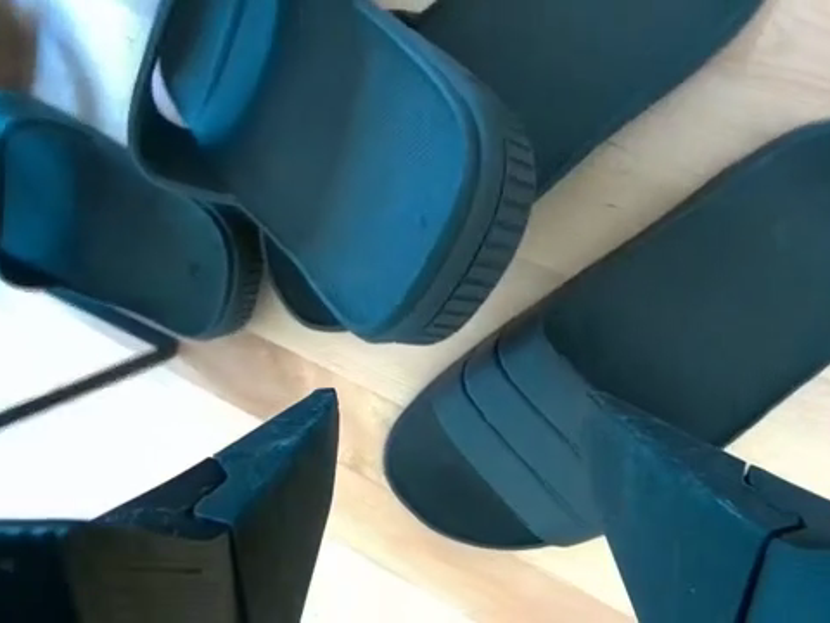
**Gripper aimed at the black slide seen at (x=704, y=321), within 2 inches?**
No.

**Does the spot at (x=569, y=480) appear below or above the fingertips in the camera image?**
Below.

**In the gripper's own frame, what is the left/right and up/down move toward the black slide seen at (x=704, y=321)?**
0.108 metres right; 0.023 metres down.

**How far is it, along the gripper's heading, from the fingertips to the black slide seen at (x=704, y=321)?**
About 0.115 metres.

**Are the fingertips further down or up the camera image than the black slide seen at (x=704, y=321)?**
Down.

